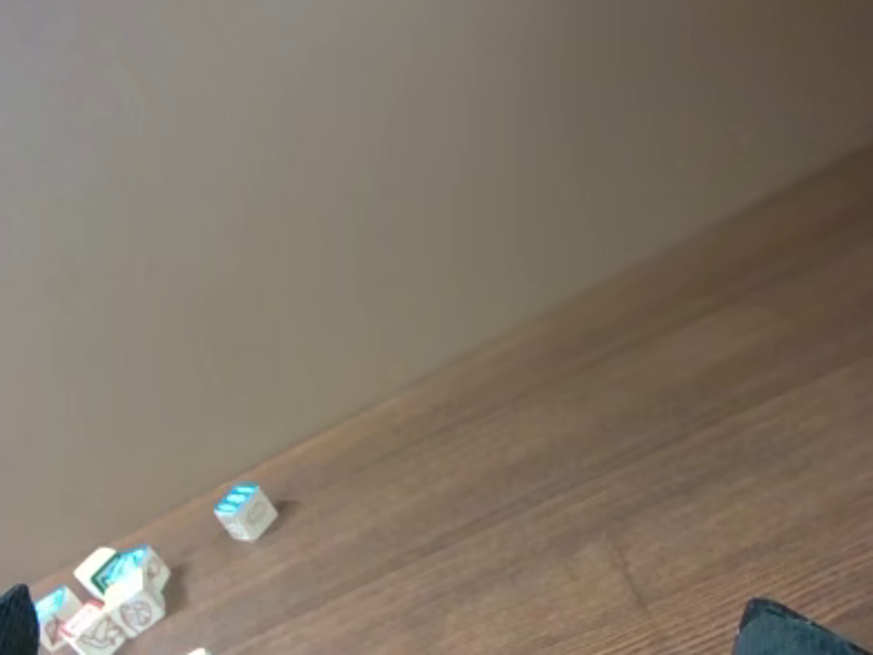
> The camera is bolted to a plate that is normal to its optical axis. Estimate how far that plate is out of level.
70°.
